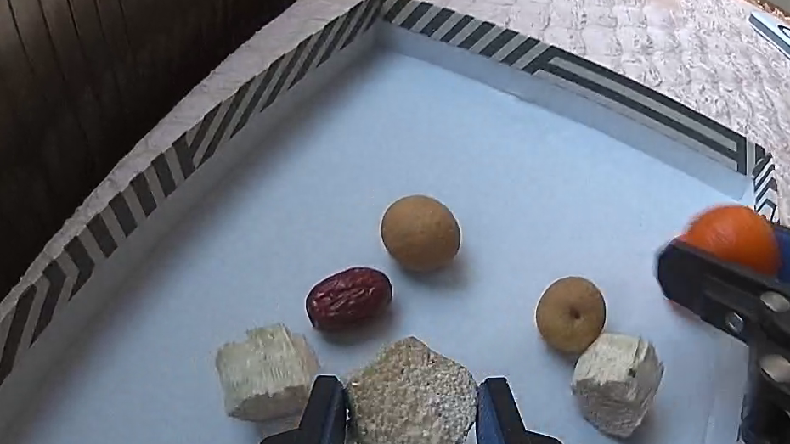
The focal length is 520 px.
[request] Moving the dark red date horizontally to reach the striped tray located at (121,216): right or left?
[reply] Left
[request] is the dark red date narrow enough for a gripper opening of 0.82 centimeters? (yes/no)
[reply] No
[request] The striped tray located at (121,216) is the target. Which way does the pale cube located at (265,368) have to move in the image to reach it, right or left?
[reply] Left
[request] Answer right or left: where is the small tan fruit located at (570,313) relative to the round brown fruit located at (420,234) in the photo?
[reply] Right
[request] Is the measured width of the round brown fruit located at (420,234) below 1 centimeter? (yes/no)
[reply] No
